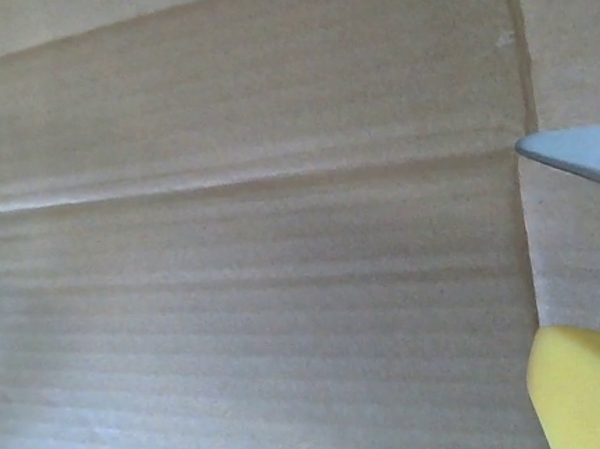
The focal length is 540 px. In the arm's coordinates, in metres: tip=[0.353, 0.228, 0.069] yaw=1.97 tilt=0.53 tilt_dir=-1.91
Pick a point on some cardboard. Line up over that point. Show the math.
Cardboard: at (221, 222)
Where the gripper would land: (339, 266)
Gap right in the image ≈ -0.034 m
Gap up in the image ≈ 0.010 m
Image right, in the arm's axes = (cos(yaw), sin(yaw)) = (cos(1.97), sin(1.97)) = (-0.389, 0.921)
Image up, in the arm's axes = (-sin(yaw), cos(yaw)) = (-0.921, -0.389)
Move = gap right × image right + gap up × image up = -0.034 × (-0.389, 0.921) + 0.010 × (-0.921, -0.389) = (0.004, -0.035) m
Target = tip + move = (0.353, 0.228) + (0.004, -0.035) = (0.357, 0.193) m
Distance to move = √(0.004² + (-0.035)²) = 0.035 m
Already lined up (within 0.02 m)? 0.035 ≥ 0.02, so no
